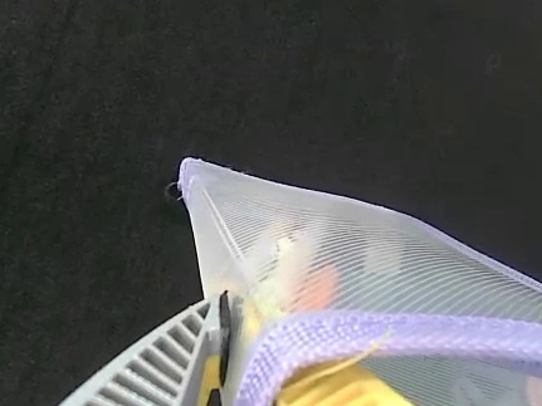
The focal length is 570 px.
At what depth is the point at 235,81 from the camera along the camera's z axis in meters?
0.314

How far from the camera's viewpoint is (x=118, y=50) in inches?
11.92

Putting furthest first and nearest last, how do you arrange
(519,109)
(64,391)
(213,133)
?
1. (519,109)
2. (213,133)
3. (64,391)

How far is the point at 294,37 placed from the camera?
330 mm

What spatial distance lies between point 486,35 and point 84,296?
0.933ft

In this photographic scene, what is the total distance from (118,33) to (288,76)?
0.093 m

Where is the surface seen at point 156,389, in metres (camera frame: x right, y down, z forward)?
(-0.020, 0.033, 0.100)

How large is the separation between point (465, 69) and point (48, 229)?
0.840ft

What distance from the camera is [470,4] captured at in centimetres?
36.7

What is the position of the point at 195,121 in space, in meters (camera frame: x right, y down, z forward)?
(-0.039, -0.043, 0.302)

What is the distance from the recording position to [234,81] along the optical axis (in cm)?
31.3

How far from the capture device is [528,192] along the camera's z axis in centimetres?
33.8

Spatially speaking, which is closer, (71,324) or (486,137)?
(71,324)

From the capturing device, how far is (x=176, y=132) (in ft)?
0.976

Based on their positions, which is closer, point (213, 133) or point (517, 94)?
point (213, 133)

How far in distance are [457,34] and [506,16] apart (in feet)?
0.136

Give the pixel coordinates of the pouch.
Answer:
[403, 282]

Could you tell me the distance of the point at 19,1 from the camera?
298 millimetres
